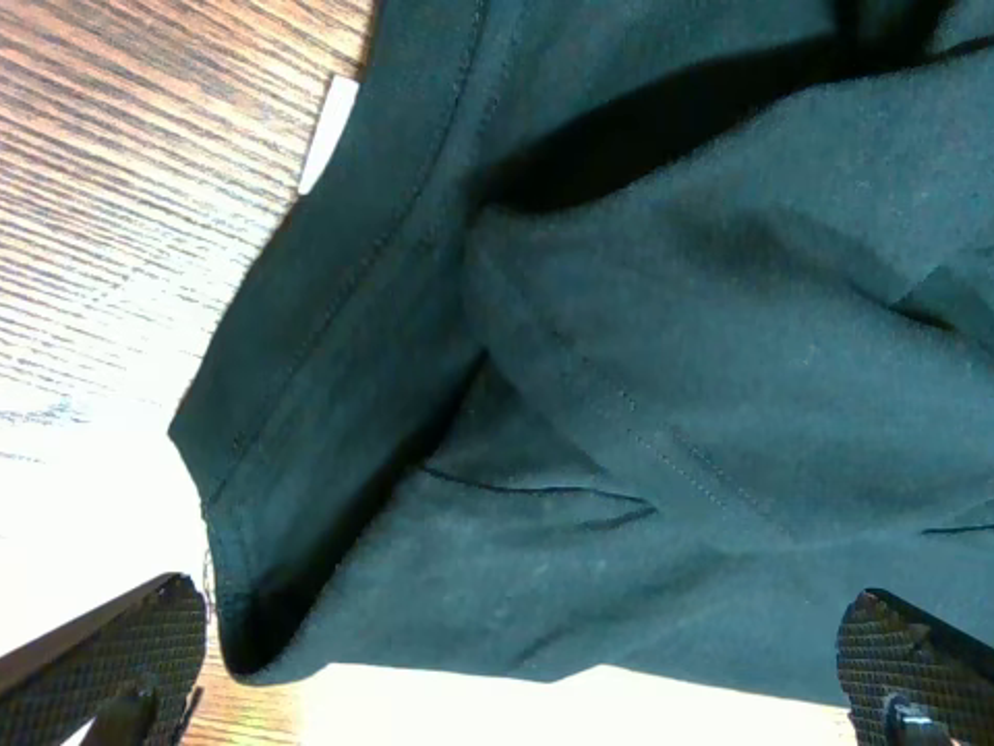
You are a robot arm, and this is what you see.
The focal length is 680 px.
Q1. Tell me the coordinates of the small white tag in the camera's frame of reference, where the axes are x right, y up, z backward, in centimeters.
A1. (-3.8, 5.8, -13.6)

